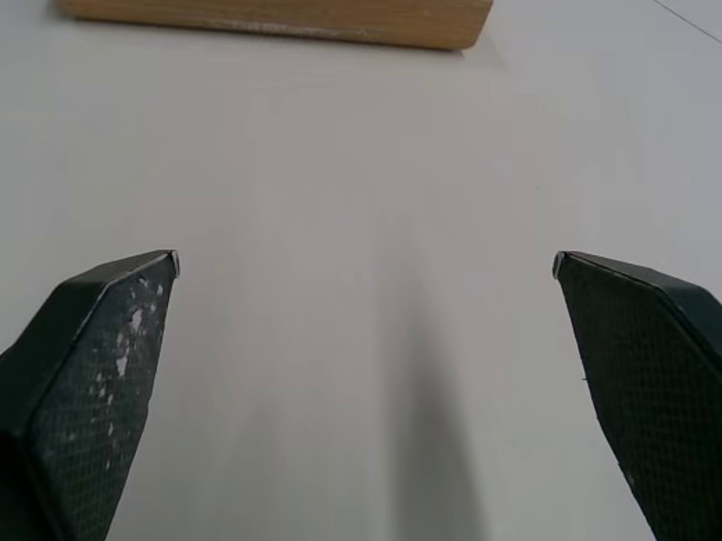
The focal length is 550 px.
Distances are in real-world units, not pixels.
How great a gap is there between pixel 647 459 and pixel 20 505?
0.078 meters

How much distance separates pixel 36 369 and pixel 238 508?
0.197 feet

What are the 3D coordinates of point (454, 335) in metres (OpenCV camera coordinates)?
(0.024, 0.017, 0.143)

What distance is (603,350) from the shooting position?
8.9 cm

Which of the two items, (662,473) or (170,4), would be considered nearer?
(662,473)

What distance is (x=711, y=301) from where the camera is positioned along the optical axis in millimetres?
72

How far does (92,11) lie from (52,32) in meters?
0.016

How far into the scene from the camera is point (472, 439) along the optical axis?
12.9 cm

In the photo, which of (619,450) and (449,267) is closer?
(619,450)

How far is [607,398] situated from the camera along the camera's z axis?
8.8 cm

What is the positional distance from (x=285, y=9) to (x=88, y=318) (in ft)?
0.550

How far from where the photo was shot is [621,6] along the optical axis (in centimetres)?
29.9

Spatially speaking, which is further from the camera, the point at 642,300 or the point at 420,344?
the point at 420,344

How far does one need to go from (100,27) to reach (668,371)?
0.660ft

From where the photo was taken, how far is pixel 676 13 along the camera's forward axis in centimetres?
30.9

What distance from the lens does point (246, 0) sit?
191 mm

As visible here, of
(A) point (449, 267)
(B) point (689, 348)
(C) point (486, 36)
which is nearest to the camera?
(B) point (689, 348)

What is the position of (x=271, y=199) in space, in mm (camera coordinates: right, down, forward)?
(-26, -21, 156)

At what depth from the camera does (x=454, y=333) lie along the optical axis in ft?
0.472

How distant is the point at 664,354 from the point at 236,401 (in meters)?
0.082

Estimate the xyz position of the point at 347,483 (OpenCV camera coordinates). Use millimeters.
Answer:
(-3, 44, 116)

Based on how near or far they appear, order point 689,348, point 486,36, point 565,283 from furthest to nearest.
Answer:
point 486,36, point 565,283, point 689,348

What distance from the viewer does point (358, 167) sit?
0.573ft
